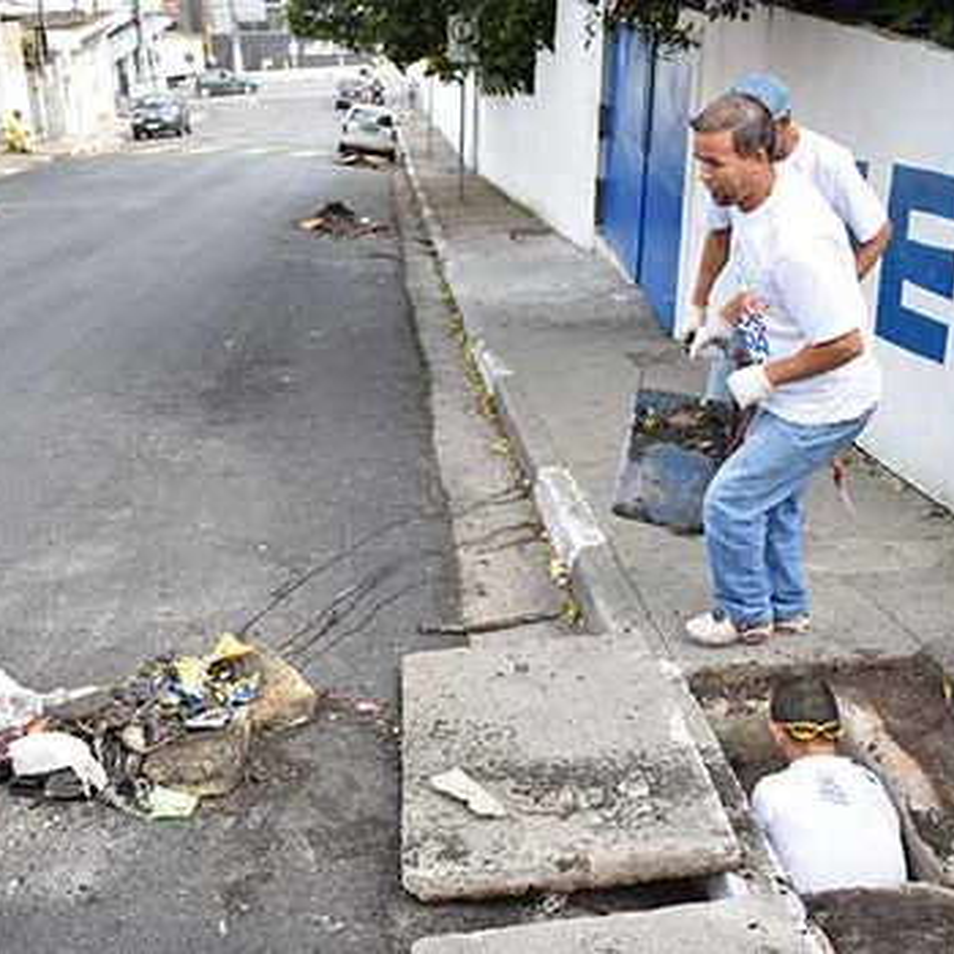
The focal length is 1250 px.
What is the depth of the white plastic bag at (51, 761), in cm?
385.7
